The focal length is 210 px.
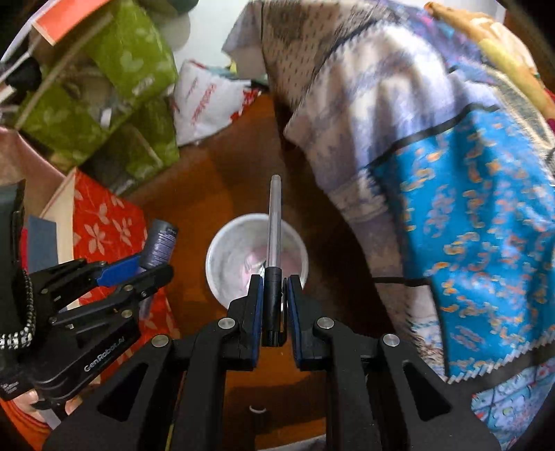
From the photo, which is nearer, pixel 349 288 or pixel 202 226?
pixel 349 288

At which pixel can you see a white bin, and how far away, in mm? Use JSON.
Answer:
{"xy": [222, 250], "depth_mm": 418}

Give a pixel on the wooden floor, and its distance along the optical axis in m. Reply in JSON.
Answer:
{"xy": [215, 187], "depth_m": 0.663}

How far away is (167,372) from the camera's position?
0.054m

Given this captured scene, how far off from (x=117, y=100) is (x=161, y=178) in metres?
0.385

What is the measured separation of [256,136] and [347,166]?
1.918 ft

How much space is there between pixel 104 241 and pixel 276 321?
1.660 feet

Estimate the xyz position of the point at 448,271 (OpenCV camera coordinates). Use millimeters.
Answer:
(148, 35, 131)

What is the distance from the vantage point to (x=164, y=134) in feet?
2.043

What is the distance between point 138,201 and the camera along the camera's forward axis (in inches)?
27.79

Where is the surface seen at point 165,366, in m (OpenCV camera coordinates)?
(-0.035, 0.045, 0.054)

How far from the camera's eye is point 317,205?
596 mm

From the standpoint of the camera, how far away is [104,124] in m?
0.375

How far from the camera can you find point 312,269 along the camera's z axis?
21.50 inches

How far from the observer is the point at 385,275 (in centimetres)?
20.6

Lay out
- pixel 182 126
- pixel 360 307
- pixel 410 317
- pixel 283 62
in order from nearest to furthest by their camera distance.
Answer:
pixel 410 317, pixel 283 62, pixel 360 307, pixel 182 126

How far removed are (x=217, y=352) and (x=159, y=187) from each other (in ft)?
2.564

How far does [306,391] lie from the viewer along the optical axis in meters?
0.448

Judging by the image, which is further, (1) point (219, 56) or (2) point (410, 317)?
(1) point (219, 56)

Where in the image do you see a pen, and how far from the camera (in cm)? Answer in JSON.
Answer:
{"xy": [274, 243], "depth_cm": 14.3}

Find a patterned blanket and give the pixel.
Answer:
(468, 194)
